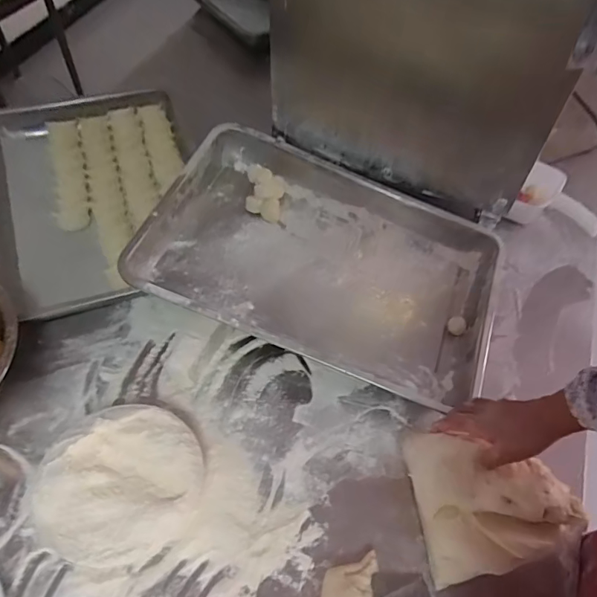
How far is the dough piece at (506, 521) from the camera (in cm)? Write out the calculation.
Opposite edges: (423, 536), (579, 500)
Physical span ≈ 17.9 cm
Apparent span = sqrt((579 - 423)^2 + (536 - 500)^2) = 160 px
Focal length ≈ 460 px
Distance from the camera = focal length * physical span / apparent span = 460 * 17.9 / 160 = 51.5 cm
